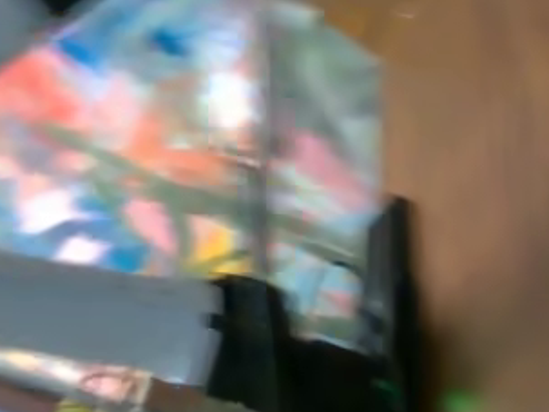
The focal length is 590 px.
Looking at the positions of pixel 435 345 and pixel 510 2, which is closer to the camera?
pixel 435 345

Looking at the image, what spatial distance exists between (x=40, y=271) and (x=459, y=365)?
0.292 meters

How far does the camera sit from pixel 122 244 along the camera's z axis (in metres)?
1.322

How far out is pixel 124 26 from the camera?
932 millimetres

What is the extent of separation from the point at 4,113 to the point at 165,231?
0.376 metres

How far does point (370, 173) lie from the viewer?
1075mm

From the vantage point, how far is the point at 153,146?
1.099m

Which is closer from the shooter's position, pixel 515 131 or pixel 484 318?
pixel 484 318

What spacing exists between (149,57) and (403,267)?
0.615 m

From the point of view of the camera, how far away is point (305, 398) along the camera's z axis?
0.409m

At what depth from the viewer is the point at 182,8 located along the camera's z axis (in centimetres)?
89.8

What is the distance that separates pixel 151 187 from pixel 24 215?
31.1 centimetres

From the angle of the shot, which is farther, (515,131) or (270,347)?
(515,131)

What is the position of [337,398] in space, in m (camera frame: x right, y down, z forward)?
(0.047, 0.140, 0.419)

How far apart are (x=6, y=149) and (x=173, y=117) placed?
0.350 meters

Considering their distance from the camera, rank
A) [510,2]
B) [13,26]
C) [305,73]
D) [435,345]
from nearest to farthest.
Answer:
[13,26] < [435,345] < [510,2] < [305,73]

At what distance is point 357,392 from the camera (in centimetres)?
42.5

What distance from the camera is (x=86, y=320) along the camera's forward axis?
372 millimetres

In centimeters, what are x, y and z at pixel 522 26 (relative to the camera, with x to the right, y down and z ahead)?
(21.4, -15.4, 50.2)

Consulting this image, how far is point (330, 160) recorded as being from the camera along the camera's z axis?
106.7 cm

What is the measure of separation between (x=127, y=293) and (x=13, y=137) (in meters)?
0.854

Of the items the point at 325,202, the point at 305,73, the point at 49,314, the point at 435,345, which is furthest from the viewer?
the point at 325,202

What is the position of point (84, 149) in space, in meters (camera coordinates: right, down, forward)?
(-0.350, -0.102, 1.129)
